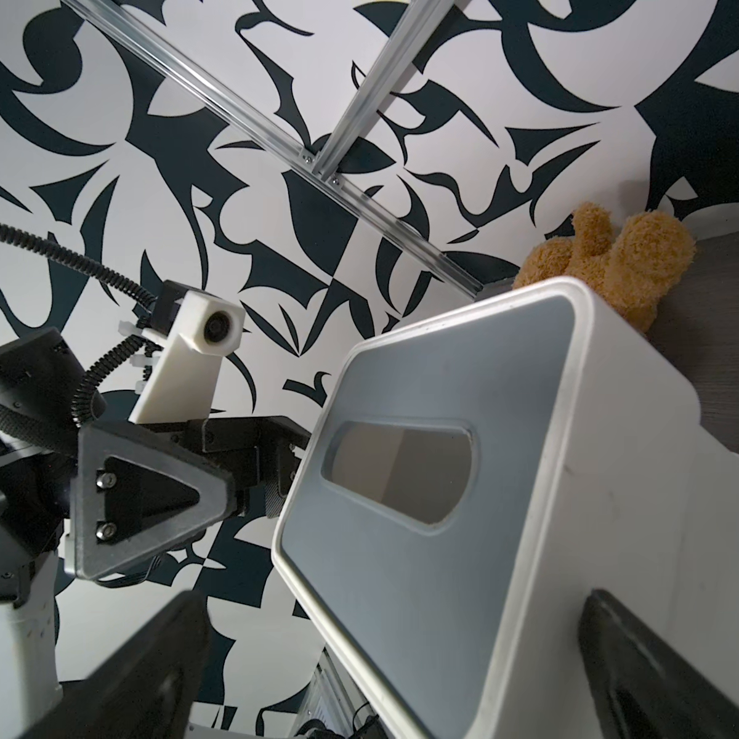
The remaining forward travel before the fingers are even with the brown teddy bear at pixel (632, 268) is 34.7 centimeters.
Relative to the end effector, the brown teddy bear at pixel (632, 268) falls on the right.
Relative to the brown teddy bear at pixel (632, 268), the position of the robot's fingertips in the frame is lower.
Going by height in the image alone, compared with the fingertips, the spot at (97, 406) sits higher.
